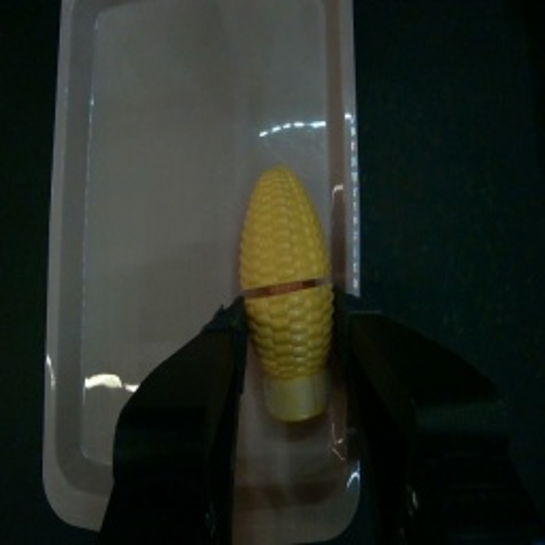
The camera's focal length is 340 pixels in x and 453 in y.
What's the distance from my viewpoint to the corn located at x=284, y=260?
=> 0.129 m
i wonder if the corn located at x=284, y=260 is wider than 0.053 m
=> nope
